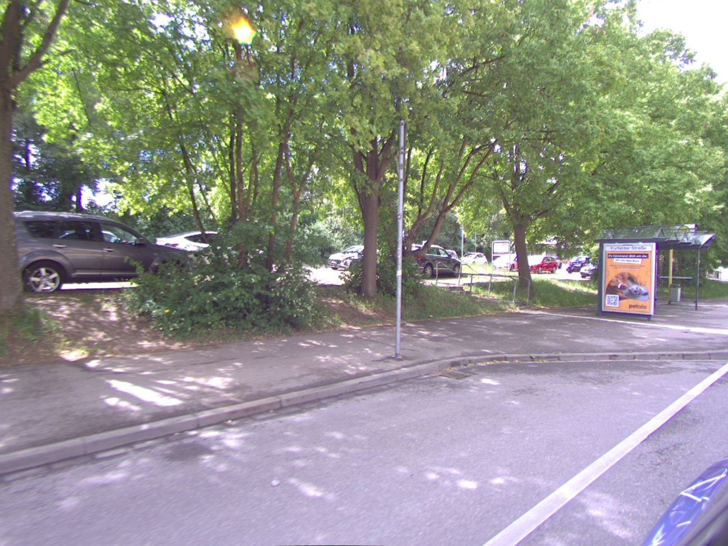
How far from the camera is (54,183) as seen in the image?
24804mm

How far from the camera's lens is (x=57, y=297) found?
8.19 m

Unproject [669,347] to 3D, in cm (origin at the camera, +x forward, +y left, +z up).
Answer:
(883, -564, -133)

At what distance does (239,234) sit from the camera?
7.58 metres

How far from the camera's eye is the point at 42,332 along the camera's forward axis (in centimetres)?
654

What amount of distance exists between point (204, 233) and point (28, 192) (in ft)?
65.7

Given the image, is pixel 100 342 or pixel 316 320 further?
pixel 316 320

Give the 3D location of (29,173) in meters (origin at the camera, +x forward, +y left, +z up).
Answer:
(22.13, 17.27, 4.96)

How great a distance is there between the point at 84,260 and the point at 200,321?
3368mm

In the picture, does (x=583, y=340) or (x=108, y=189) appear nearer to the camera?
(x=583, y=340)

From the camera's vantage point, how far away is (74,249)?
9160 millimetres

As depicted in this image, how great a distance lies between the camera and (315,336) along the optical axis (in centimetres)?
849

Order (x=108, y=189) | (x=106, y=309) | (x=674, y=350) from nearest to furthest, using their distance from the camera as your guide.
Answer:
(x=106, y=309), (x=674, y=350), (x=108, y=189)

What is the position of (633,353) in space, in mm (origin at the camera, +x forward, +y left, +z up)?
(8476, -4795, -1386)

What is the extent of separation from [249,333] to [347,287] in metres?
4.66

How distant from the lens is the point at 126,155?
9780 mm

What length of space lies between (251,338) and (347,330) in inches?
86.3

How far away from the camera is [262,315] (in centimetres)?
900

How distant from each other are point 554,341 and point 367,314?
4196mm

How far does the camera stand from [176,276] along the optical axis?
8115mm

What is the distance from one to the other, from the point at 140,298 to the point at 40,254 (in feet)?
7.82

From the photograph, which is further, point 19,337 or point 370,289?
point 370,289

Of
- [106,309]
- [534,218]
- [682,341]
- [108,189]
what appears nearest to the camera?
[106,309]
